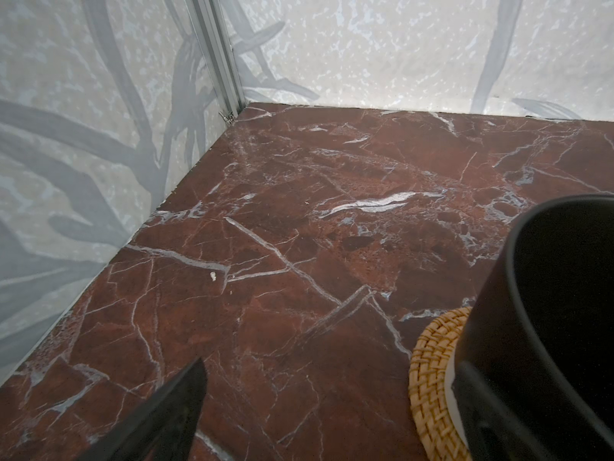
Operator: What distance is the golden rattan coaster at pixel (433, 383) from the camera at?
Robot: 13.9 cm
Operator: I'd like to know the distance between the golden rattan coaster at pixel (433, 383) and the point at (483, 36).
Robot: 38.9 cm
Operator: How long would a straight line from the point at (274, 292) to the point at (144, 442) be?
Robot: 13.4 cm
